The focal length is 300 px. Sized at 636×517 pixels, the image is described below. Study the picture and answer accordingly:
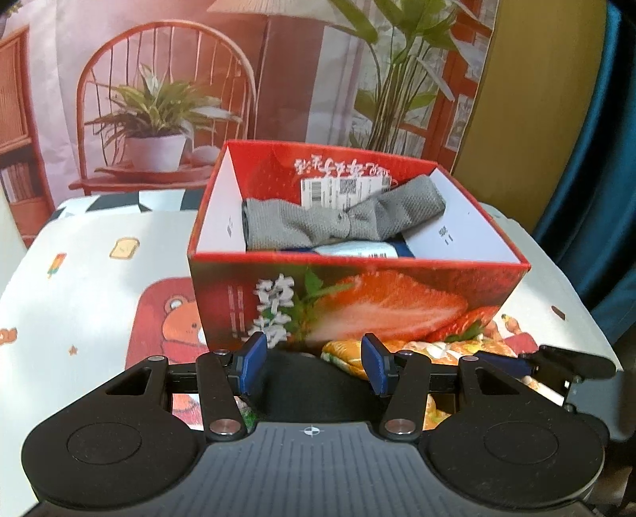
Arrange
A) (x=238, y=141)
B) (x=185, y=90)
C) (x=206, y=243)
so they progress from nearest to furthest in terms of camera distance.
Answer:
1. (x=206, y=243)
2. (x=238, y=141)
3. (x=185, y=90)

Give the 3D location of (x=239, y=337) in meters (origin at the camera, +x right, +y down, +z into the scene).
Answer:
(-0.064, 0.060, 0.244)

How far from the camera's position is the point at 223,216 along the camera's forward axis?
28.2cm

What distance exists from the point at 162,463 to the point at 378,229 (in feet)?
1.292

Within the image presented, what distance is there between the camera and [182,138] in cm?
54.5

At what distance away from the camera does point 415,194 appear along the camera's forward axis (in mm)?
366

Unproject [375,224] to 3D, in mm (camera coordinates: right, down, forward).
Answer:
(85, -58, 406)

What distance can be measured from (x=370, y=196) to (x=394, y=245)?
0.083m

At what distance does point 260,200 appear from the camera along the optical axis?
398 mm

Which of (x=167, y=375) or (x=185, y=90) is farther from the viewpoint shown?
(x=185, y=90)

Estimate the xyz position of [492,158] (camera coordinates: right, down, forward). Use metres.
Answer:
(0.465, -0.281, 0.632)

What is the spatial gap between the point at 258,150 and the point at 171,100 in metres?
0.312

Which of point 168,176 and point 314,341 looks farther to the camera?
point 168,176

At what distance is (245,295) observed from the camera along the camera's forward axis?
0.210 metres

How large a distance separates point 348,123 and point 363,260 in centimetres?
49.9

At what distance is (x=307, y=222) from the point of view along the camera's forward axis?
388 millimetres

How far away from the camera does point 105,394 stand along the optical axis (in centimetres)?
6.2

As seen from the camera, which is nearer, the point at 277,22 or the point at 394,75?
the point at 277,22

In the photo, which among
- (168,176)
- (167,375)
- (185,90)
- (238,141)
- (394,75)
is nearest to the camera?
(167,375)

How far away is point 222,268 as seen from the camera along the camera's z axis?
0.191 m

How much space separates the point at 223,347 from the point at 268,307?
7.2cm

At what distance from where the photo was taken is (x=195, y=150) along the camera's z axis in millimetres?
572

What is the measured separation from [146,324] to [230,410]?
0.267 meters
